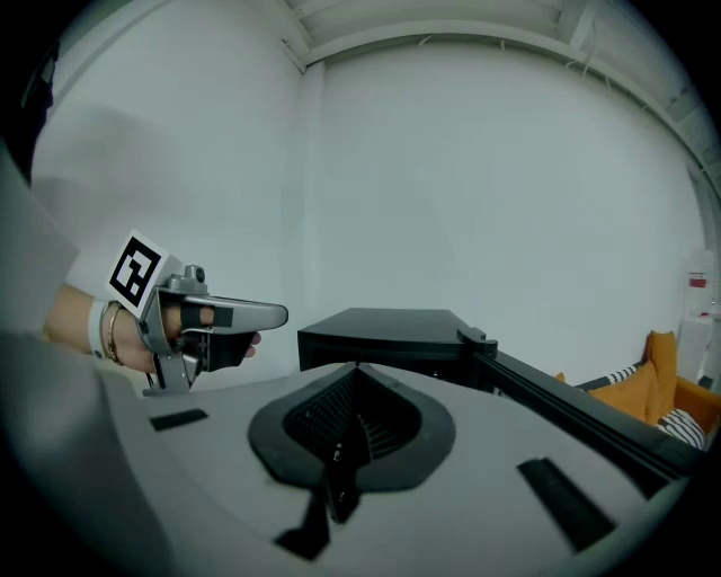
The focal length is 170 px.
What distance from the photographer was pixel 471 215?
0.540 meters

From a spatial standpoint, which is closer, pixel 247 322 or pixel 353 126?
pixel 247 322

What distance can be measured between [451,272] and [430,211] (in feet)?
0.784

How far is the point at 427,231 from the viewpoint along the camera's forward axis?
1.946 ft

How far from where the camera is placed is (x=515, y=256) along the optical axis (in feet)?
1.626

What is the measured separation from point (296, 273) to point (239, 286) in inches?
9.30

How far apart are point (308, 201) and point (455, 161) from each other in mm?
641

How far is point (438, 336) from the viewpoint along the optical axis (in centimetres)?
30.7

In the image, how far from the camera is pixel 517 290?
0.498 m

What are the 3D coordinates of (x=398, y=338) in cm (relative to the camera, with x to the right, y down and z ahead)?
(7.2, 10.7, 30.8)

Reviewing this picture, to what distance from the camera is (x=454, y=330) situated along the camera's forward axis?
1.095ft

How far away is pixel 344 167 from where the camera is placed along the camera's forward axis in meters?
0.675

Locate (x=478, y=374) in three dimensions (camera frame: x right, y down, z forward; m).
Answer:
(0.183, 0.143, 0.214)

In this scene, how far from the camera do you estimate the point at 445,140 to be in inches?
21.33

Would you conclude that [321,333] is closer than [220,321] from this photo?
No

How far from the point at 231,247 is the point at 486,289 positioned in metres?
0.923

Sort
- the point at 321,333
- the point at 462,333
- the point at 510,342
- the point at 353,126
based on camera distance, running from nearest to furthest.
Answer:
the point at 462,333
the point at 321,333
the point at 510,342
the point at 353,126

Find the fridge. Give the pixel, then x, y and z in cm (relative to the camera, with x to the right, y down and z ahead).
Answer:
[384, 331], at (5.3, 10.7, 35.6)
